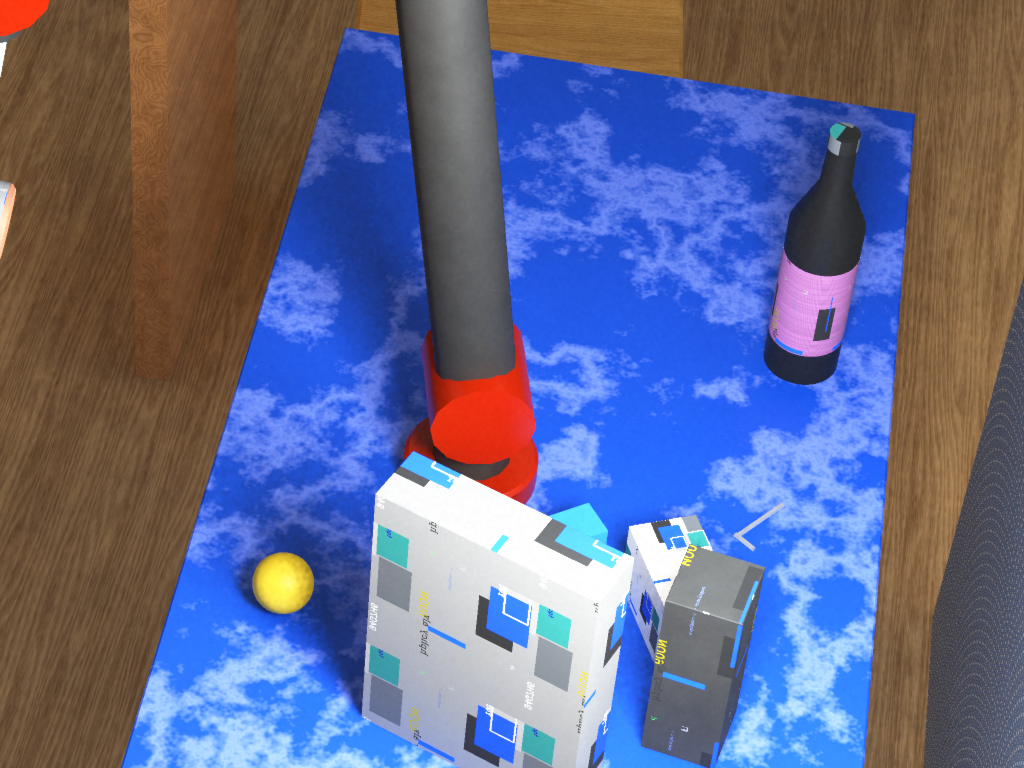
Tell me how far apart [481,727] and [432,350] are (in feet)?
1.298

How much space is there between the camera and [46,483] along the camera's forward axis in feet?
13.061

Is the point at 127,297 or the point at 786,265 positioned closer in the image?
the point at 786,265

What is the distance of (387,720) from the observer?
265.8 cm

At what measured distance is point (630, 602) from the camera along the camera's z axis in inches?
109.79

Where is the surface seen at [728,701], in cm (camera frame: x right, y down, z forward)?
(18.9, 27.7, 260.5)

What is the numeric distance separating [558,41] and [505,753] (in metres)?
1.601

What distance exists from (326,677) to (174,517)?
128.3 cm

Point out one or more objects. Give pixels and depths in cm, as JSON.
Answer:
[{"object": "box", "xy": [489, 625], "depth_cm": 249.5}]

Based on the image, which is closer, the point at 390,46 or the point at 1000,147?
the point at 390,46

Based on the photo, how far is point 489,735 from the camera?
259.0 cm

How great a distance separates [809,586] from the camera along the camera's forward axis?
9.277 ft

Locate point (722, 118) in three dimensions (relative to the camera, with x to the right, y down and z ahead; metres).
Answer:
(0.233, -0.294, 3.309)

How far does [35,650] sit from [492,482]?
3.701 ft

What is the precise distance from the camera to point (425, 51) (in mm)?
2472

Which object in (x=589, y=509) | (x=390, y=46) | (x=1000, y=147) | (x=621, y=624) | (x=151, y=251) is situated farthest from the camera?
(x=1000, y=147)

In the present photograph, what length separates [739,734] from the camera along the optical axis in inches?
106.10

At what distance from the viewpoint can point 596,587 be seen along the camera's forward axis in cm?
241.2
